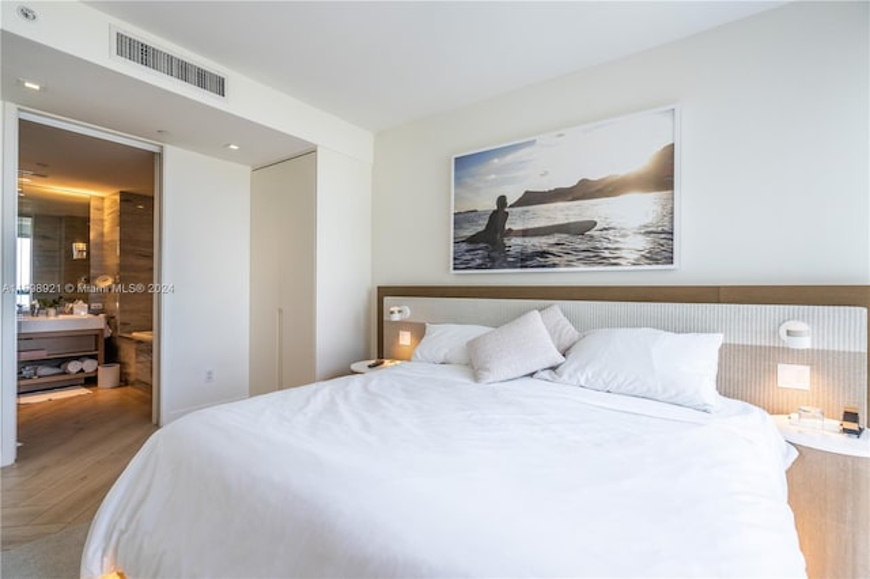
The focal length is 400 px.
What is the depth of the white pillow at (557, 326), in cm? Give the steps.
Endpoints: (541, 308), (571, 347)
Physical size: about 30.5 cm
Apparent size = sqrt((571 - 541)^2 + (347 - 308)^2) = 49 px
Distance = focal length * physical size / apparent size = 400 * 30.5 / 49 = 249.0 cm
